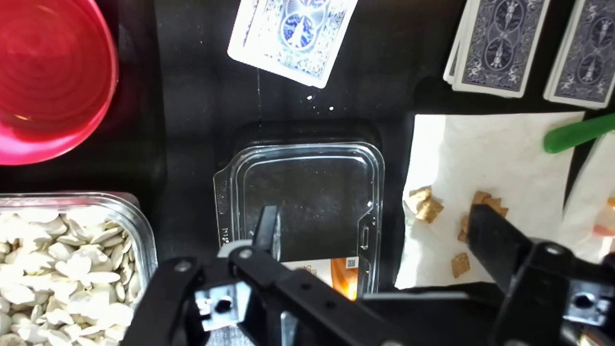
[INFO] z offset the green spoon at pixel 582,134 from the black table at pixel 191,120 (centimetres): 5.4
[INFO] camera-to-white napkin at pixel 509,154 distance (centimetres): 31.1
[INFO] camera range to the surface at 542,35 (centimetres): 28.4
